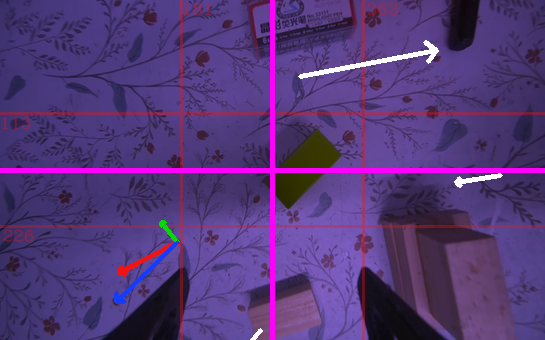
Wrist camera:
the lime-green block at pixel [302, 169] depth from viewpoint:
0.157m.
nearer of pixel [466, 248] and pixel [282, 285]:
Pixel [466, 248].
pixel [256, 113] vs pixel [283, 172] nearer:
Pixel [283, 172].
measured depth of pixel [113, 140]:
0.204m.
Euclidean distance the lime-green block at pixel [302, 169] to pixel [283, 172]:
0.016m.
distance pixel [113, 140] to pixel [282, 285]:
0.223m.
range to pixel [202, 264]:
0.191m.
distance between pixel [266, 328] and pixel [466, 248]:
0.159m.
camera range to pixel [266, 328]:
0.169m.
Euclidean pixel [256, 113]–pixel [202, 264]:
0.150m.
